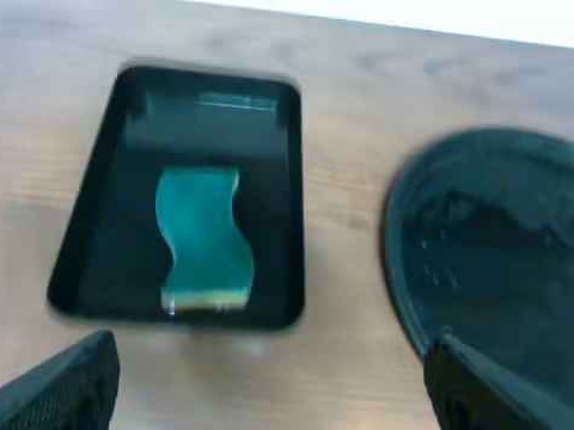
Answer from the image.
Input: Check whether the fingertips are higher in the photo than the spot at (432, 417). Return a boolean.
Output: True.
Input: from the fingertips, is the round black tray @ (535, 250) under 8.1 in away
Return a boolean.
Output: false
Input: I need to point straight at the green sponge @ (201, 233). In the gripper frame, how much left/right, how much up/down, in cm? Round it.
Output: To center the green sponge @ (201, 233) on the tool axis, the gripper moves 6 cm left and 8 cm down.
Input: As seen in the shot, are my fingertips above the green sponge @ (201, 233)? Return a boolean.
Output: False.
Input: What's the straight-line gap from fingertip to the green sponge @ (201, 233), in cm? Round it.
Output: Looks like 23 cm.
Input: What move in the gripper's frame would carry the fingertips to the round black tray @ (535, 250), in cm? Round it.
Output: Go 27 cm right, 13 cm down and 27 cm forward.
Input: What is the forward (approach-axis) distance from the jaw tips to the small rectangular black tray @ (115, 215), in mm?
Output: About 241 mm, forward only.
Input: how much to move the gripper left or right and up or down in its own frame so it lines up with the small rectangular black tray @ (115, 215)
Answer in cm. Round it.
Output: Go 14 cm left and 8 cm down.
